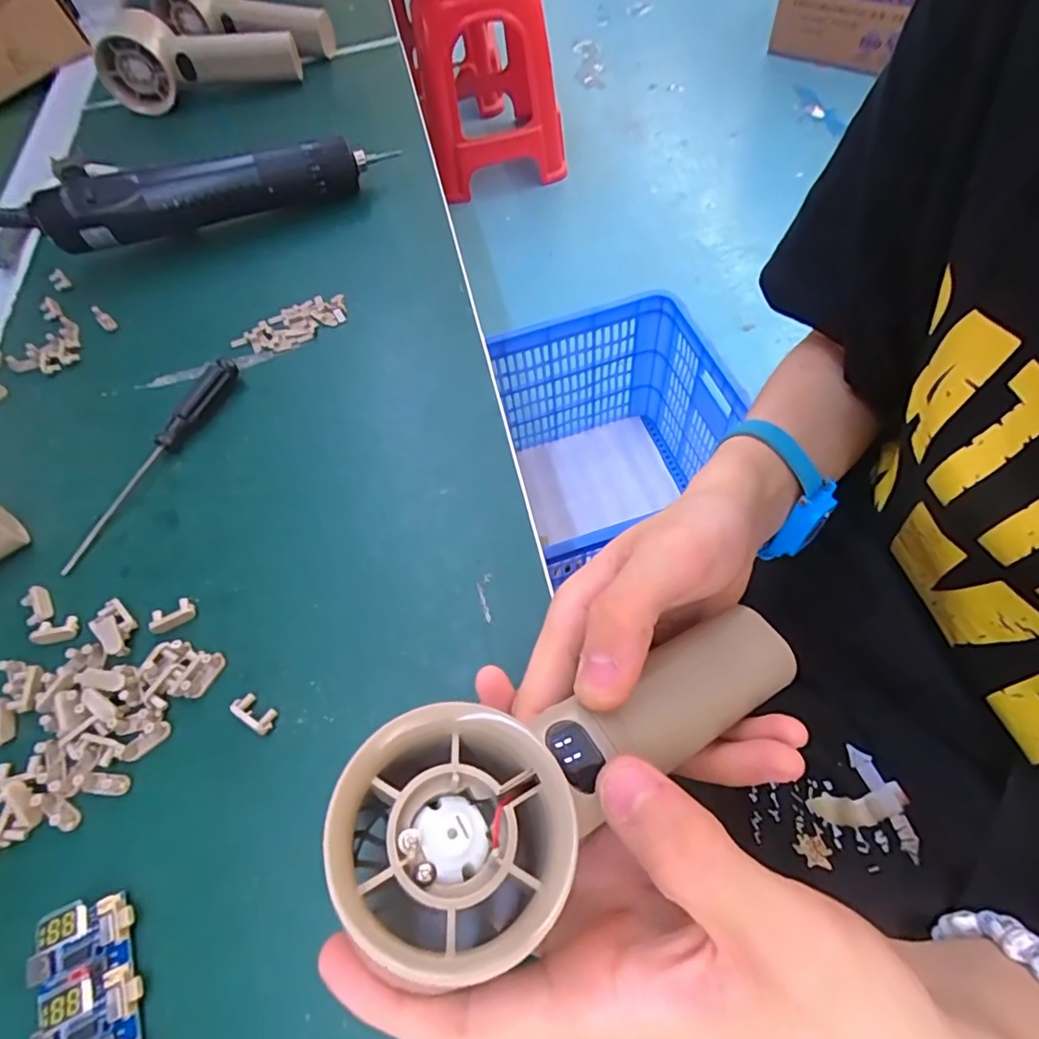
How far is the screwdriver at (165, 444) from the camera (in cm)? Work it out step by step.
Edge pixels: (233, 362), (62, 575)
Physical size across the view ≈ 14.0 cm
Size in the image = √((233 − 62)² + (575 − 362)²) = 273 px
Focal length ≈ 560 px
Depth = focal length × physical size ÷ size in the image = 560 × 14.0 ÷ 273 = 28.7 cm
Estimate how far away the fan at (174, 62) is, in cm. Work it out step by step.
Edge pixels: (93, 47), (303, 80)
Physical size across the view ≈ 19.1 cm
Size in the image = √((303 − 93)² + (80 − 47)²) = 213 px
Depth = focal length × physical size ÷ size in the image = 560 × 19.1 ÷ 213 = 50.2 cm
